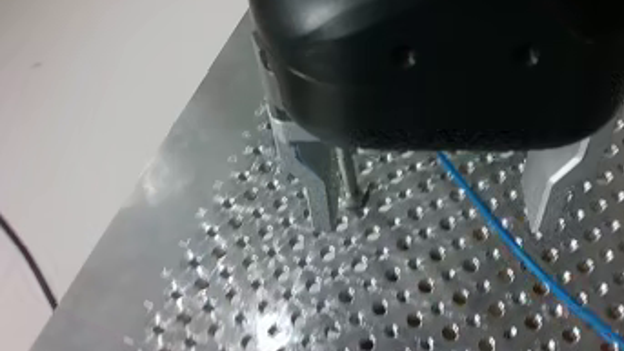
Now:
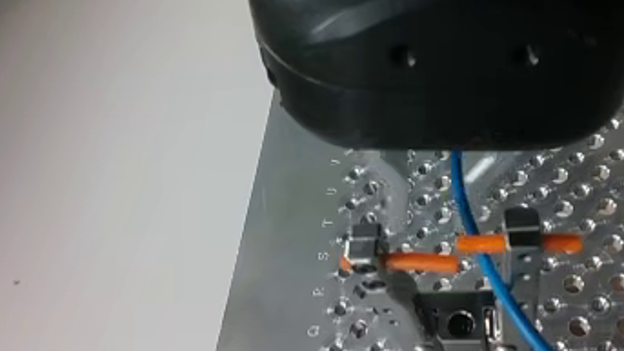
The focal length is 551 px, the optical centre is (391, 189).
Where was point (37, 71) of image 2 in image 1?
out of view
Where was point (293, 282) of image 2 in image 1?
[257, 77]
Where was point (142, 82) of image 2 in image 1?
out of view
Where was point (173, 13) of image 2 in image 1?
out of view
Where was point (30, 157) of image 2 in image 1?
out of view
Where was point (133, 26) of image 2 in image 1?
out of view
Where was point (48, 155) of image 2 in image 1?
out of view
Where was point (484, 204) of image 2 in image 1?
hidden
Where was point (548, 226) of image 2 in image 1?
hidden
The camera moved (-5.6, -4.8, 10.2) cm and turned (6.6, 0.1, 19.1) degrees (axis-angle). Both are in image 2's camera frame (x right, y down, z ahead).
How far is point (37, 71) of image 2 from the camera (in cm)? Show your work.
Same point in image 1: out of view, so can't triangulate
Depth ≈ 46.5 cm
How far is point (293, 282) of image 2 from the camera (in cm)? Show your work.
Same point in image 1: (257, 77)
Lens distortion: small
Without the rotation = (257, 77) rotated by (-6.6, -0.1, -19.1) degrees = (239, 190)
Parallax in y = 190 − 282 = -92 px
Pixels from centre = 190 − 189 = 1 px
Depth = (focal length × move down − pixels from centre × move ahead) ÷ parallax = (551 × (-4.8) − 1 × 10.2) ÷ (-92) = (-2644.8 − 10.2) ÷ (-92) = -2655 ÷ (-92) = 28.9 cm
